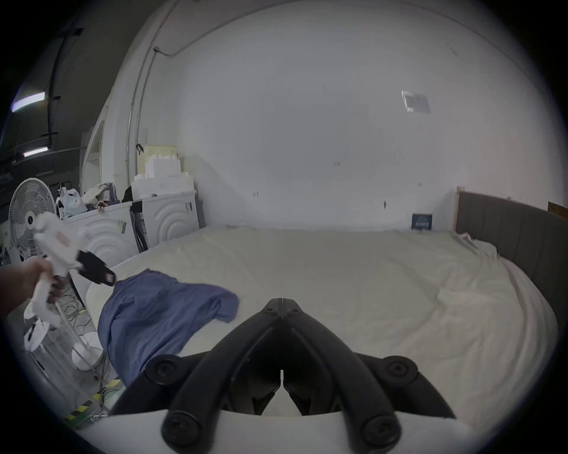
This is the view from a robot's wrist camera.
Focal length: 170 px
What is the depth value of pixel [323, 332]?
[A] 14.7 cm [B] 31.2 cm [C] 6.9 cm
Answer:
C
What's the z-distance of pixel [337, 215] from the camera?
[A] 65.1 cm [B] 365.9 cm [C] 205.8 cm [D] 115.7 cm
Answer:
D
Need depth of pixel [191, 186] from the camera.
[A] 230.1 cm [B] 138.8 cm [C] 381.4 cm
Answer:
B
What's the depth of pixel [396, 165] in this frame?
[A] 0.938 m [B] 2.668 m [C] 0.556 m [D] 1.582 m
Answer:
A
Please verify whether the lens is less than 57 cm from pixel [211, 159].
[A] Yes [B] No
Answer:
B
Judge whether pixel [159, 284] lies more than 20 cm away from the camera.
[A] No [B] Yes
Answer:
B
